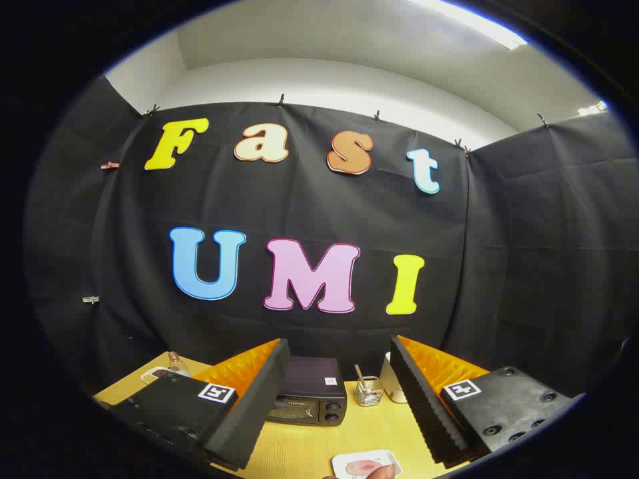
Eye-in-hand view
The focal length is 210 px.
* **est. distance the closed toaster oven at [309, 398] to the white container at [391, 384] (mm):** 360
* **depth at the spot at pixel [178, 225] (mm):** 711
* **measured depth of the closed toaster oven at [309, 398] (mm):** 378
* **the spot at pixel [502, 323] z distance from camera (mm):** 553
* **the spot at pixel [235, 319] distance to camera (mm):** 723
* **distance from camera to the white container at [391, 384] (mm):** 553
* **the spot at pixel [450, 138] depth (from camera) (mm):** 946
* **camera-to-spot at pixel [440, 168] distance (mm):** 865
